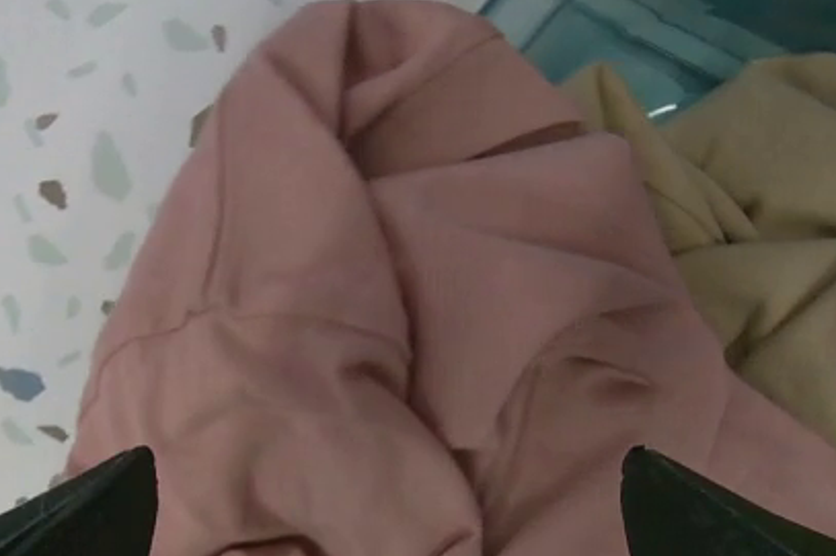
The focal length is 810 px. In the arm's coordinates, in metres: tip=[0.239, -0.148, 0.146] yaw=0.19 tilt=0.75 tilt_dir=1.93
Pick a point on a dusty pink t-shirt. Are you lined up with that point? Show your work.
Dusty pink t-shirt: at (378, 341)
Where the gripper would land if lowered vertically: (405, 442)
Error right in the picture ≈ -0.005 m
Error up in the picture ≈ 0.021 m
Picture right, in the arm's axes = (cos(yaw), sin(yaw)) = (cos(0.19), sin(0.19)) = (0.982, 0.189)
Picture up, in the arm's axes = (-sin(yaw), cos(yaw)) = (-0.189, 0.982)
Move = error right × picture right + error up × picture up = -0.005 × (0.982, 0.189) + 0.021 × (-0.189, 0.982) = (-0.009, 0.020) m
Target = tip + move = (0.239, -0.148) + (-0.009, 0.020) = (0.230, -0.128) m
Distance to move = √((-0.009)² + 0.020²) = 0.022 m
Lined up (within 0.02 m)? 0.022 ≥ 0.02, so no
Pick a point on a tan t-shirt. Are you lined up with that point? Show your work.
Tan t-shirt: at (830, 220)
Where the gripper would land if lowered vertically: (405, 442)
Error right in the picture ≈ 0.106 m
Error up in the picture ≈ 0.049 m
Picture right, in the arm's axes = (cos(yaw), sin(yaw)) = (cos(0.19), sin(0.19)) = (0.982, 0.189)
Picture up, in the arm's axes = (-sin(yaw), cos(yaw)) = (-0.189, 0.982)
Move = error right × picture right + error up × picture up = 0.106 × (0.982, 0.189) + 0.049 × (-0.189, 0.982) = (0.095, 0.068) m
Target = tip + move = (0.239, -0.148) + (0.095, 0.068) = (0.334, -0.080) m
Distance to move = √(0.095² + 0.068²) = 0.117 m
Lined up (within 0.02 m)? 0.117 ≥ 0.02, so no
